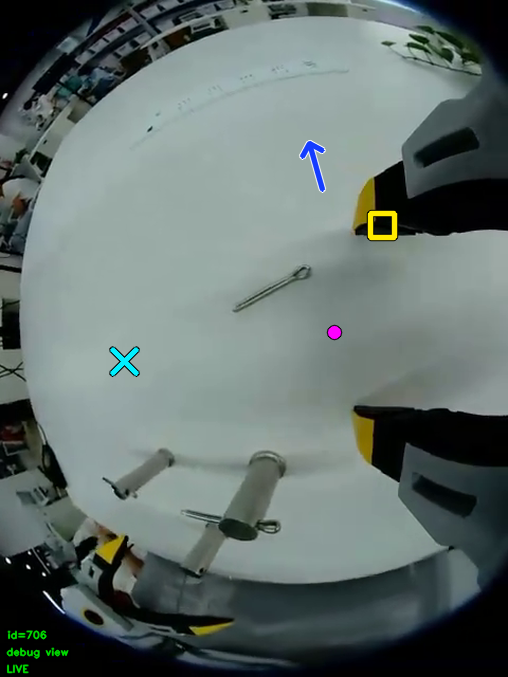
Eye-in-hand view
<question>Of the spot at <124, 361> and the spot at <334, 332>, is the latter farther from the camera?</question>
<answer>no</answer>
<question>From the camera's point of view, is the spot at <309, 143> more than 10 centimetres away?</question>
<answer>yes</answer>
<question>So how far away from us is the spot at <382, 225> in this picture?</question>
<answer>8.0 centimetres</answer>
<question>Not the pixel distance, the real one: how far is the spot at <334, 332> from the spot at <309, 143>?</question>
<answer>14.4 centimetres</answer>
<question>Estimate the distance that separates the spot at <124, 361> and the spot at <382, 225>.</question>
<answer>20.7 centimetres</answer>
